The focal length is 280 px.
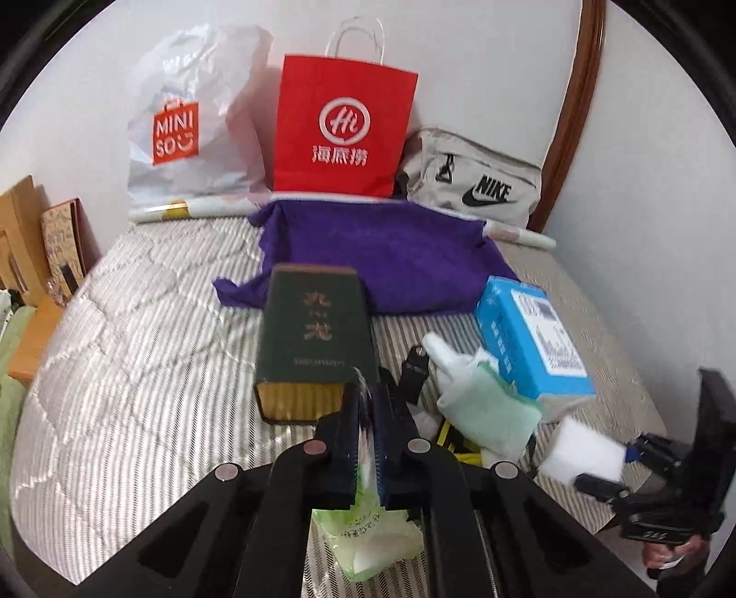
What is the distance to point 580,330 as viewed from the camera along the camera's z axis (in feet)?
1.224

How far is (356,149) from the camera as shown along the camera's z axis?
428 millimetres

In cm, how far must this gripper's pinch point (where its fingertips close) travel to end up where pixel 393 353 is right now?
14.3

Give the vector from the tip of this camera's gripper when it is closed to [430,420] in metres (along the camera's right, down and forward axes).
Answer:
(0.051, 0.041, 0.070)

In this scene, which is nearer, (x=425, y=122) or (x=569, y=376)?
(x=569, y=376)

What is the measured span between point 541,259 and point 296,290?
0.561 meters

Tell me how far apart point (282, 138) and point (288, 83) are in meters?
0.101

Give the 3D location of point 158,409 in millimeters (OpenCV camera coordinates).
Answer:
(-168, 73, 178)

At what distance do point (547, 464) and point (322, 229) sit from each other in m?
0.394

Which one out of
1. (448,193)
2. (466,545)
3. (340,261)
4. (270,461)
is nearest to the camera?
(466,545)

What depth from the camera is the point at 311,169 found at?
44.3cm

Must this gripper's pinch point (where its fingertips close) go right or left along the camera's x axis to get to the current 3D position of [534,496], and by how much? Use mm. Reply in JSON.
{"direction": "right", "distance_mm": 42}

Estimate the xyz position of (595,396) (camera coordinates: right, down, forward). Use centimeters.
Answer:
(22.7, 7.5, 20.1)

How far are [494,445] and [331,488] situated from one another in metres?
0.146

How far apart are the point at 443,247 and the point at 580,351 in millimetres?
276

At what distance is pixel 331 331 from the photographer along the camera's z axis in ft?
0.620

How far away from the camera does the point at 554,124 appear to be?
51.4 cm

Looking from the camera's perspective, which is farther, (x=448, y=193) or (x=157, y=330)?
(x=448, y=193)

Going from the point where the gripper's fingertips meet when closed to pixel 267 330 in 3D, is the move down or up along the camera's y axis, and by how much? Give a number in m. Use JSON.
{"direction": "up", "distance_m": 0.028}

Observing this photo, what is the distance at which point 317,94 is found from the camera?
34.3 centimetres

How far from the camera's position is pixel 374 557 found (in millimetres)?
120

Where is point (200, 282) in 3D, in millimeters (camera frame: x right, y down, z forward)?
(-191, -43, 289)

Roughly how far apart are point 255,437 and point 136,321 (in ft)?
0.622

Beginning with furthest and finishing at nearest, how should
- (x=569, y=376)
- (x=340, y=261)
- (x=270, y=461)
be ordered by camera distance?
(x=340, y=261)
(x=569, y=376)
(x=270, y=461)

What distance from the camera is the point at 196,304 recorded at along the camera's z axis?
10.50 inches

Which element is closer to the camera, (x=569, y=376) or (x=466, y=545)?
(x=466, y=545)

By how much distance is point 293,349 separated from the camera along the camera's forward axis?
173 millimetres
